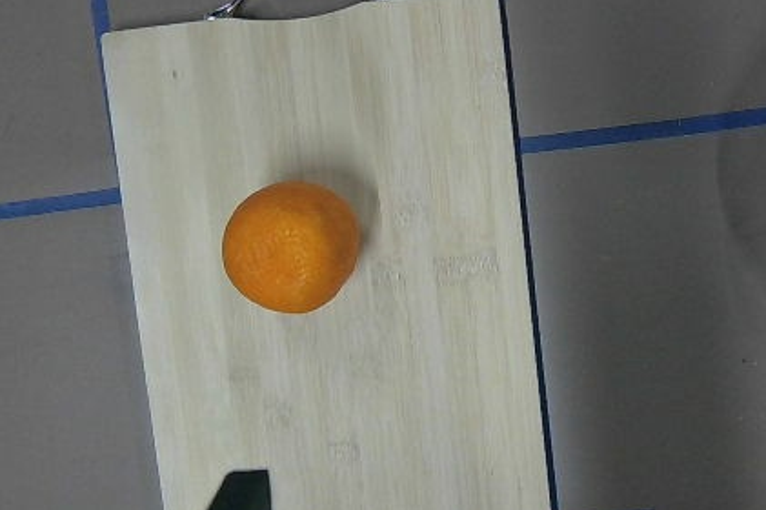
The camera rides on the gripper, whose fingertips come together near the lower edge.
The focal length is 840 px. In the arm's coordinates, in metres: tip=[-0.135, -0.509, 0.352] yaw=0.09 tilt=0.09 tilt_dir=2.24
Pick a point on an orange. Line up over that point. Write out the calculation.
Orange: pixel (292, 237)
Spot straight below the gripper: (511, 260)
Gap right in the picture ≈ -0.114 m
Gap up in the picture ≈ 0.022 m
Picture right, in the arm's axes = (cos(yaw), sin(yaw)) = (cos(0.09), sin(0.09)) = (0.996, 0.090)
Picture up, in the arm's axes = (-sin(yaw), cos(yaw)) = (-0.090, 0.996)
Move = gap right × picture right + gap up × picture up = -0.114 × (0.996, 0.090) + 0.022 × (-0.090, 0.996) = (-0.116, 0.012) m
Target = tip + move = (-0.135, -0.509) + (-0.116, 0.012) = (-0.251, -0.497) m
Distance to move = √((-0.116)² + 0.012²) = 0.117 m
Lined up already (within 0.02 m)? 0.117 ≥ 0.02, so no
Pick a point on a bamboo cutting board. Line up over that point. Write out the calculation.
Bamboo cutting board: pixel (388, 403)
Spot straight below the gripper: (511, 260)
Gap right in the picture ≈ -0.077 m
Gap up in the picture ≈ -0.088 m
Picture right, in the arm's axes = (cos(yaw), sin(yaw)) = (cos(0.09), sin(0.09)) = (0.996, 0.090)
Picture up, in the arm's axes = (-sin(yaw), cos(yaw)) = (-0.090, 0.996)
Move = gap right × picture right + gap up × picture up = -0.077 × (0.996, 0.090) + (-0.088) × (-0.090, 0.996) = (-0.069, -0.095) m
Target = tip + move = (-0.135, -0.509) + (-0.069, -0.095) = (-0.204, -0.604) m
Distance to move = √((-0.069)² + (-0.095)²) = 0.117 m
Lined up already (within 0.02 m)? 0.117 ≥ 0.02, so no
